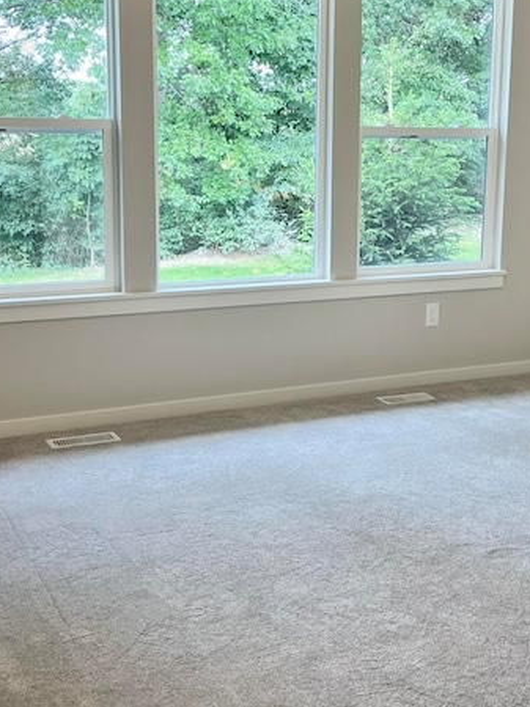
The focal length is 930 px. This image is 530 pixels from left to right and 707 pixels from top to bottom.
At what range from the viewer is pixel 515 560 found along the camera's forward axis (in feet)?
9.44

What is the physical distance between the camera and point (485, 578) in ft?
9.06

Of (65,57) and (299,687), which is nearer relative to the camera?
(299,687)

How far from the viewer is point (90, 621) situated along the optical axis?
2577mm

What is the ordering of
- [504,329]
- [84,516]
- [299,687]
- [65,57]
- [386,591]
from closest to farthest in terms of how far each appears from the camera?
[299,687], [386,591], [84,516], [65,57], [504,329]

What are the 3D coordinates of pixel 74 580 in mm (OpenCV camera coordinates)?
(-544, 650, 2802)

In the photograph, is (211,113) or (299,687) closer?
(299,687)

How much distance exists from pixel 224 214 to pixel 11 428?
1.33 metres

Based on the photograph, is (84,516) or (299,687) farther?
(84,516)

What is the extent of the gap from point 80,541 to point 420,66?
2.89 m

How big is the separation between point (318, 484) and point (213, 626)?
3.42 ft

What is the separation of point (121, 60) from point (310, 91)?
3.07 ft

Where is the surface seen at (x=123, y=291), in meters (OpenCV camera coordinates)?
(-0.63, -0.28, 4.18)

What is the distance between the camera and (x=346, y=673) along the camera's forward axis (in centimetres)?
232

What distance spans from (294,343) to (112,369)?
2.92 feet

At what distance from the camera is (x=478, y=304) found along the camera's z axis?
491cm

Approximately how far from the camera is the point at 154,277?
421 centimetres

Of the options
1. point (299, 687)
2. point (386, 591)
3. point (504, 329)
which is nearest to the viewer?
point (299, 687)

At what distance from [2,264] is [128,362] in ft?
2.26

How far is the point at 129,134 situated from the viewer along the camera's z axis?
13.2 feet

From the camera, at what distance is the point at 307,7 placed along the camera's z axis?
4.28 meters

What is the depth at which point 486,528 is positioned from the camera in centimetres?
310

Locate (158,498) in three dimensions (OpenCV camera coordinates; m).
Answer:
(-0.37, 0.51, 3.37)
